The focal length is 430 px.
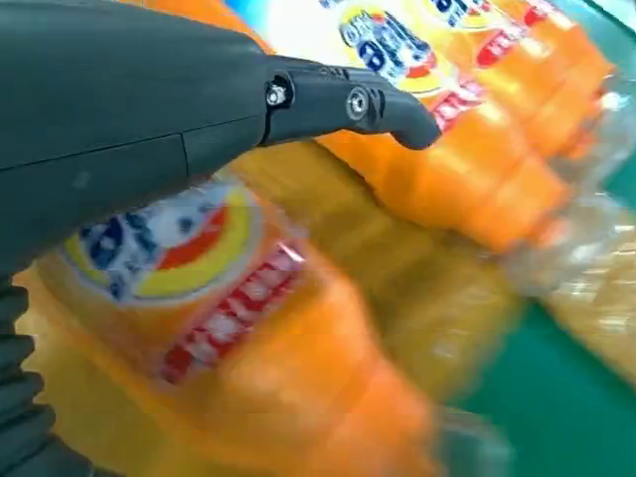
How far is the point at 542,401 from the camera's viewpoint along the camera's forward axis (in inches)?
8.57

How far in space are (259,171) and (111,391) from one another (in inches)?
4.95

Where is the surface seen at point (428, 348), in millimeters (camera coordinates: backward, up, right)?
(-211, -55, 55)

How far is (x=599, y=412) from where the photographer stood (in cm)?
22.5

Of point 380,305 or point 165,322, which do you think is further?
point 380,305

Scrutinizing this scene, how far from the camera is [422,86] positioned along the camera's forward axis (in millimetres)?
203

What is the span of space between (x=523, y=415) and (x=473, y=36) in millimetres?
210

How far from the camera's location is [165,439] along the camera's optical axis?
0.517 feet

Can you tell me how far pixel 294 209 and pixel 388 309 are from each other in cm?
7.1

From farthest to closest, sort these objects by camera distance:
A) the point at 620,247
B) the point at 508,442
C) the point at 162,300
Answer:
the point at 620,247
the point at 508,442
the point at 162,300

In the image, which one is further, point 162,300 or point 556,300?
point 556,300

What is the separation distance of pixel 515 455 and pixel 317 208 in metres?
0.155

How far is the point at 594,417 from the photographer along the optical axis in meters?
0.222

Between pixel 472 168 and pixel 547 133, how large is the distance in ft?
0.297

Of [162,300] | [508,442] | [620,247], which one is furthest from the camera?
[620,247]

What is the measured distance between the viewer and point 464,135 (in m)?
0.198

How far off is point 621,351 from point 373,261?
0.517 ft

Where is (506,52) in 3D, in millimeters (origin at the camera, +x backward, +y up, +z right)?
(-249, 109, 110)

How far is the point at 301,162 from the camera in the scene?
241 mm

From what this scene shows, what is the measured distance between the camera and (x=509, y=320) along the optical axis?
23.6 centimetres

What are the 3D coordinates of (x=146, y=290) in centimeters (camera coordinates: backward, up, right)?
(-12.4, -1.5, -5.0)

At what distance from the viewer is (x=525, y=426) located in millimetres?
208

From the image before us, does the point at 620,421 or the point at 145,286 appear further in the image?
the point at 620,421
